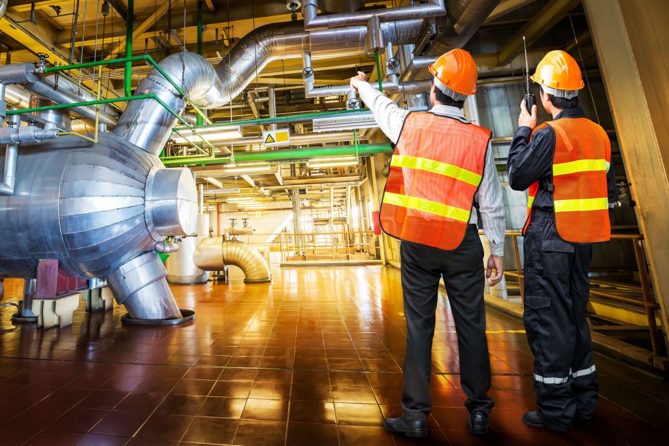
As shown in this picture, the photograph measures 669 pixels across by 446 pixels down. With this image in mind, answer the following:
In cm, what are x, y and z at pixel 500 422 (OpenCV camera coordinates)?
(103, 123, 160)

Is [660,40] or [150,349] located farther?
[150,349]

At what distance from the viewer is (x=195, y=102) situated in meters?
4.19

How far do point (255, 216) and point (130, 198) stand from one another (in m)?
19.1

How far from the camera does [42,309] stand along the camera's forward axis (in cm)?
359

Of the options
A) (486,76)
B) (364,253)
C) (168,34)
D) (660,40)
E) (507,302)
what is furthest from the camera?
(364,253)

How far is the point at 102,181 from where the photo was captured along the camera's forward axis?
307 cm

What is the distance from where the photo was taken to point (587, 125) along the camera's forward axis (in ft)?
4.95

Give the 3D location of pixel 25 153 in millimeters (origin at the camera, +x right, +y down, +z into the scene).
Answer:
(-3886, -878, 3250)

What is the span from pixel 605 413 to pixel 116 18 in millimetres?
9051

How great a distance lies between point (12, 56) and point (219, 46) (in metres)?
4.41

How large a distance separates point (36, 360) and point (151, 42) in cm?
685

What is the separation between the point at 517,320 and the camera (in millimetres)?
3539

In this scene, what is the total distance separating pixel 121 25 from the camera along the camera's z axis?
5.54 metres

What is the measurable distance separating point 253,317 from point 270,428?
2561 mm

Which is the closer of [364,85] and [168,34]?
[364,85]

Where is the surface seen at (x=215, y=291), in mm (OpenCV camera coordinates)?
(-2787, 1612, 6082)

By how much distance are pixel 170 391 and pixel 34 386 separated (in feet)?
3.86

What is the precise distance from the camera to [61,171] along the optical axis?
3049 mm

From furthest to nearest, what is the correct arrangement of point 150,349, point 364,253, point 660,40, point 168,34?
point 364,253 → point 168,34 → point 150,349 → point 660,40

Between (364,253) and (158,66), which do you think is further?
(364,253)

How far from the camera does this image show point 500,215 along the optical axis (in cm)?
145

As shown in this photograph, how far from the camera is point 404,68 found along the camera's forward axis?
523 centimetres
